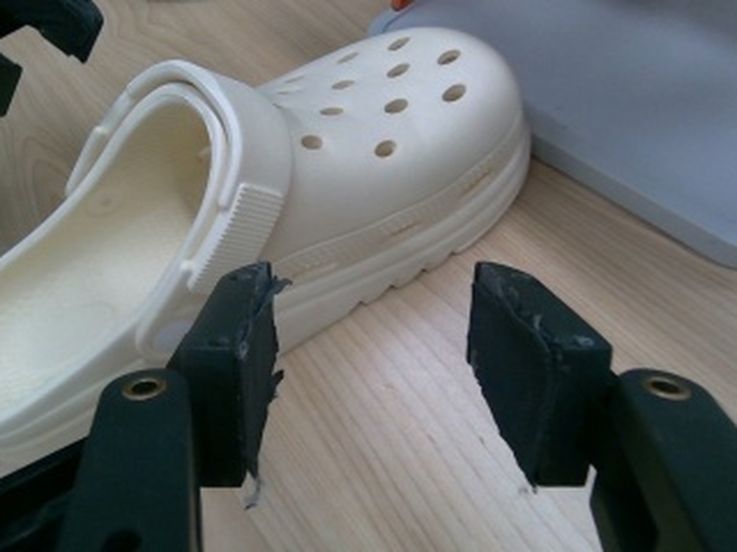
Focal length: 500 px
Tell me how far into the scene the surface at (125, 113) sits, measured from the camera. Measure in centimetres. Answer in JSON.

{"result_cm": 17.4}

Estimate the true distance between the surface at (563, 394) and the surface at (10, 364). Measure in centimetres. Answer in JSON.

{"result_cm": 20.0}

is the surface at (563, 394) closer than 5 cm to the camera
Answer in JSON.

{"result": false}

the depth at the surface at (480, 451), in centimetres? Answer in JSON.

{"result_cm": 18.2}

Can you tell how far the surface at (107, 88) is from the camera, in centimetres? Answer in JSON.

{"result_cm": 32.6}

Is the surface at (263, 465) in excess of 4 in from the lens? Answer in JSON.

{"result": true}

